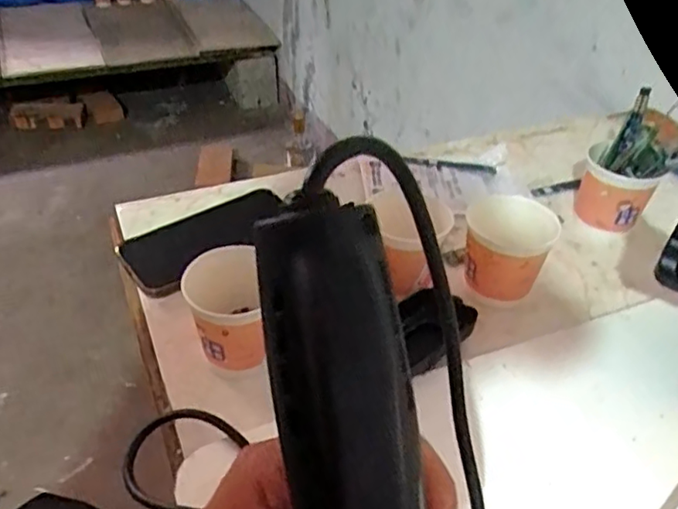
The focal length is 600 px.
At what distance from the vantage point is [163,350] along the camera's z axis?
0.44 meters

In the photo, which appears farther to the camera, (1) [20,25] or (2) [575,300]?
(1) [20,25]

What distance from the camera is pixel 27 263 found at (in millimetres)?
1492

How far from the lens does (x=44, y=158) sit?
79.14 inches

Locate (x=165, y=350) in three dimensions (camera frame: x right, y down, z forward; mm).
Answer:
(-128, 71, 444)

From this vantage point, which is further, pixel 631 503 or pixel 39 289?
pixel 39 289

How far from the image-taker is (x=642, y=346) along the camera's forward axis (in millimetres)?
449

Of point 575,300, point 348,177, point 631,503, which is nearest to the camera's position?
point 631,503

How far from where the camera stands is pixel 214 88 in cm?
221.3

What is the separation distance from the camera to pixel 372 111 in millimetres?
1579

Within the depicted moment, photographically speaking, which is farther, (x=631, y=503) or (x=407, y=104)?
(x=407, y=104)

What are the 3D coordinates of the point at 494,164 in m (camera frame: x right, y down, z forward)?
(0.168, -0.097, 0.657)

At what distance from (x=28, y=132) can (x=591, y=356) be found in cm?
210.8

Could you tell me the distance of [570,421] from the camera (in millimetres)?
403

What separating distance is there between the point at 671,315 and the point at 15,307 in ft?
4.52

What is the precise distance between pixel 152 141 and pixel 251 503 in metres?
2.11

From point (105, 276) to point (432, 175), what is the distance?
1.11 metres

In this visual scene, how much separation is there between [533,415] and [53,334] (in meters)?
1.22

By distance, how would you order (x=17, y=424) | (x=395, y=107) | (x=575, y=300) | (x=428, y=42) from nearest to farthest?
(x=575, y=300)
(x=17, y=424)
(x=428, y=42)
(x=395, y=107)

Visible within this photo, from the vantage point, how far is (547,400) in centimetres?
41.4

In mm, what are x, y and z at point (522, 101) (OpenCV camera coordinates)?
(321, -268, 1067)

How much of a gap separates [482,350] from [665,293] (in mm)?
185

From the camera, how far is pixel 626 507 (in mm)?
355
